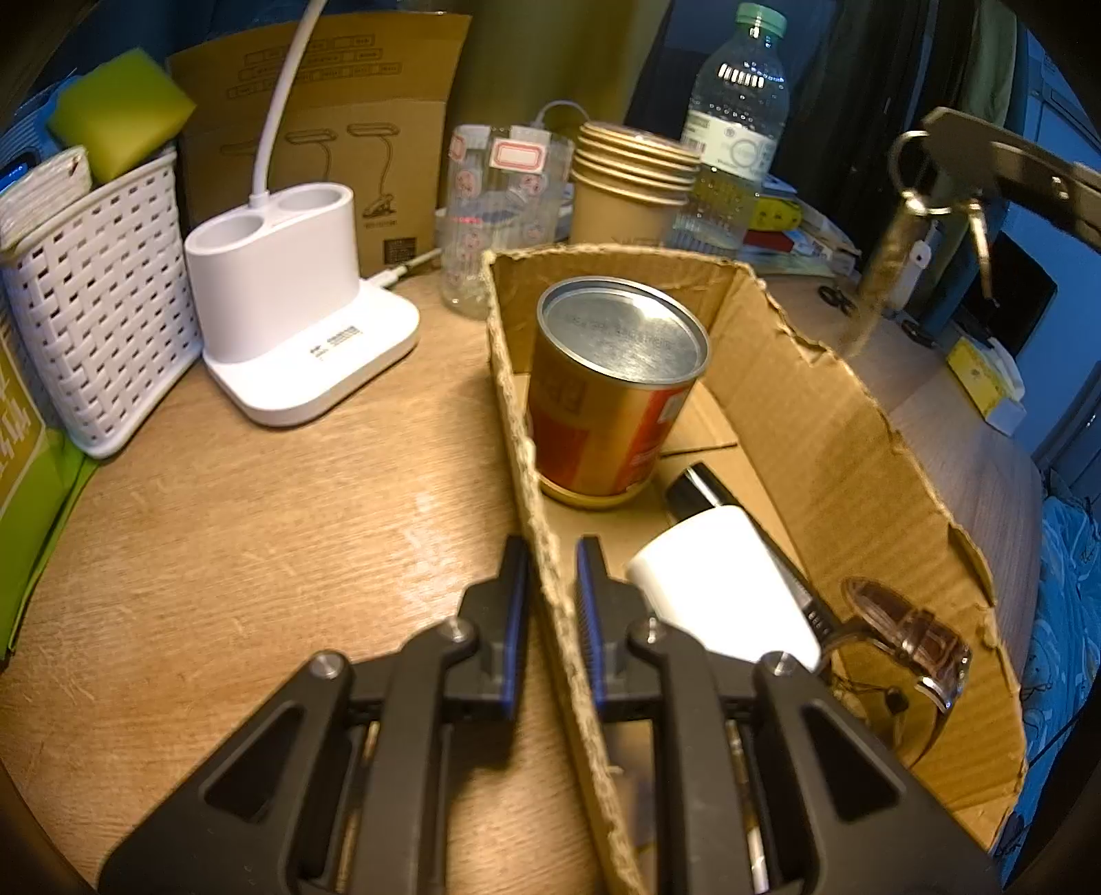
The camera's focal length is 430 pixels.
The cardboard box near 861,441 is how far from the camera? Approximately 0.124 m.
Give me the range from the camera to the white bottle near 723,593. Approximately 0.097 m.
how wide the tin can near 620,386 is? Approximately 0.048 m.
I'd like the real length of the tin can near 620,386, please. Approximately 0.081 m.
